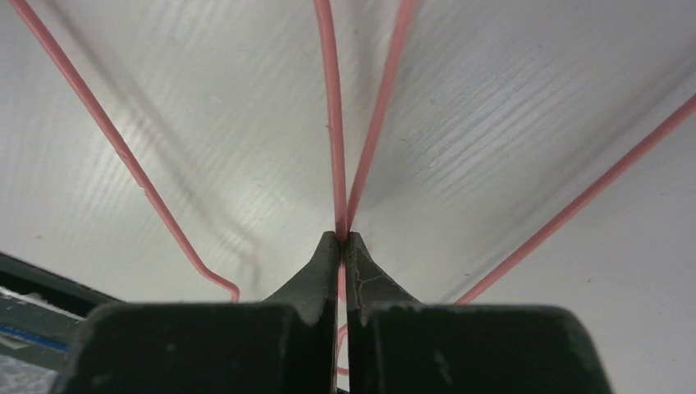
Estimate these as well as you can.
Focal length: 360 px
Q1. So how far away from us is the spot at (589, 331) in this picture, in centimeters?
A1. The depth is 20.7 centimeters.

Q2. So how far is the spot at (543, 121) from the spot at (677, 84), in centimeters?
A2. roughly 3.8 centimeters

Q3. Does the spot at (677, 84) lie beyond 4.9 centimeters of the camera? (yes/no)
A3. Yes.

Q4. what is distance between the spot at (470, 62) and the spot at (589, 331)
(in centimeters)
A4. About 18.6 centimeters, straight-line.

